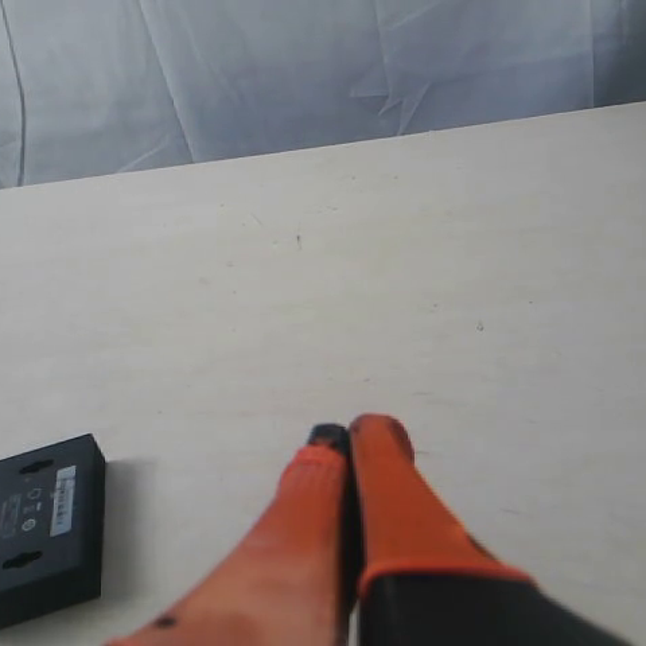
For the fingers to line up with the box at (34, 532), the hand should shift 140 millimeters left.
Counting only the direction the gripper points, the box at (34, 532) is ahead of the jaw tips by 147 millimeters.
Relative to where the jaws point in the wrist view, the box at (34, 532) is 132 millimeters down.
